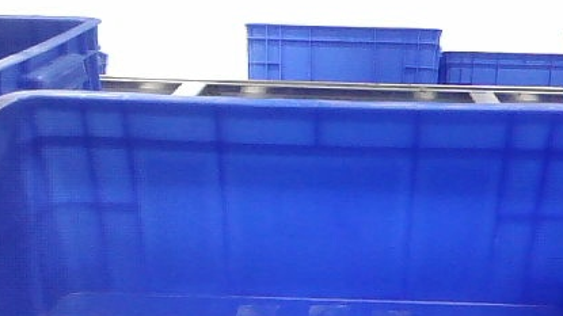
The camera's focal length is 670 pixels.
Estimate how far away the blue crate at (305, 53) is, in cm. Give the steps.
True size ≈ 37.9 cm
Edges: (249, 51), (439, 57)
Apparent size = sqrt((439 - 249)^2 + (57 - 51)^2) = 190 px
Distance = focal length * true size / apparent size = 670 * 37.9 / 190 = 133.6 cm
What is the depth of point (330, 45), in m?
1.31
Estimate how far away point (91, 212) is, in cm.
49.9
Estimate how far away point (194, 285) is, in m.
0.53
